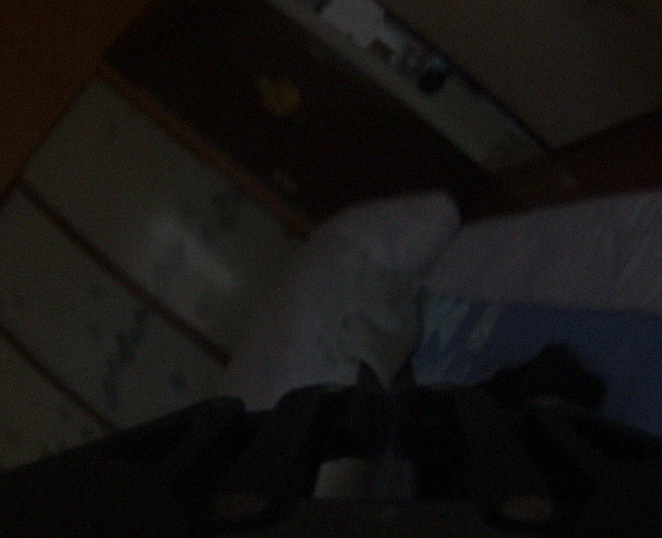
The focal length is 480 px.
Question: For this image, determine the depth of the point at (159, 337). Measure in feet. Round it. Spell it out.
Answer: Seven feet.

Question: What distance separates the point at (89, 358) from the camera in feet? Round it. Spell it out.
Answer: Seven feet.

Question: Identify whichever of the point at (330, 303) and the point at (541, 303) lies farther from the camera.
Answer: The point at (330, 303).

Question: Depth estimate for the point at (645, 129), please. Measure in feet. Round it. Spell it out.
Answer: Four feet.

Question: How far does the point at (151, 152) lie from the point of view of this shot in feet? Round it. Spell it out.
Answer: Seven feet.

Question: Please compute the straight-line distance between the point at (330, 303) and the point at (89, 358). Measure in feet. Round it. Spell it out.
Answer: Six feet.

